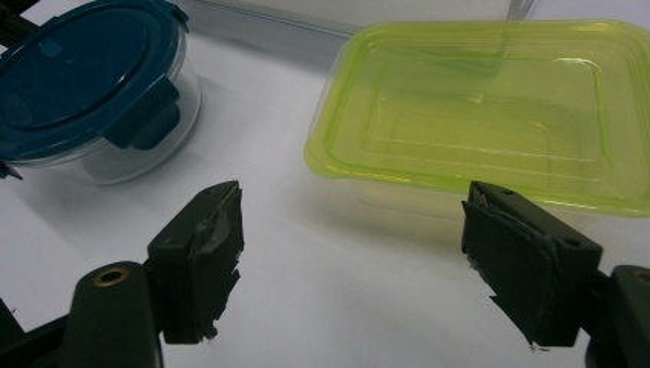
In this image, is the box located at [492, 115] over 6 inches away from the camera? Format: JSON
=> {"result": true}
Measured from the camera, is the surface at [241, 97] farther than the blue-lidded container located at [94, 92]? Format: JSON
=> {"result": true}
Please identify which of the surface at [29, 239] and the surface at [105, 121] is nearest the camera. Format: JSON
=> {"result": "surface at [105, 121]"}
